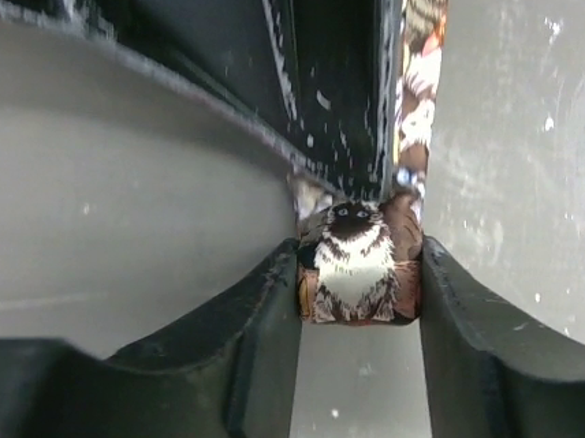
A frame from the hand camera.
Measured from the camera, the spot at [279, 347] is 10.3 centimetres away.
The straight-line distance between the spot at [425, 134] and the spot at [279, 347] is 8.0 centimetres.
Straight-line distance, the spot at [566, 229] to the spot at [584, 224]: 0.6 centimetres.
